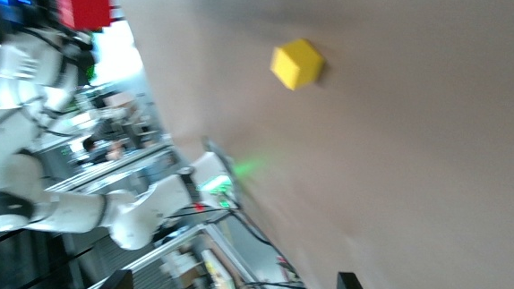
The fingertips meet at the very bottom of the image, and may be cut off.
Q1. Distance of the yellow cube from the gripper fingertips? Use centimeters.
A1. about 38.8cm

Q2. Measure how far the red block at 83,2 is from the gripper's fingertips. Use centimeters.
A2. about 43.1cm

